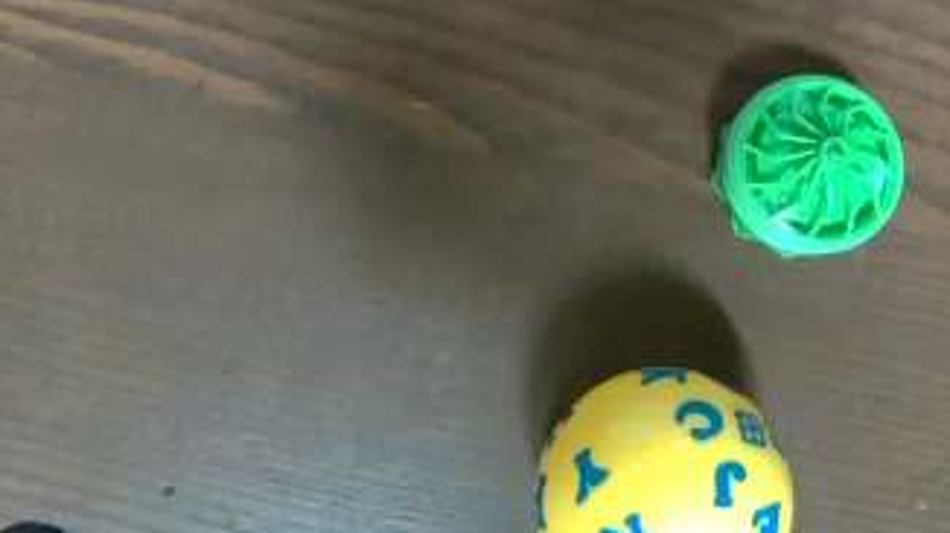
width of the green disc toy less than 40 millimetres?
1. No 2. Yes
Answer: 1. No
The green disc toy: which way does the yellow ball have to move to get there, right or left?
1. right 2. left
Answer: 1. right
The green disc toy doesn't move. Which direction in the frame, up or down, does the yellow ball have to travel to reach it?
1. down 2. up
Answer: 2. up
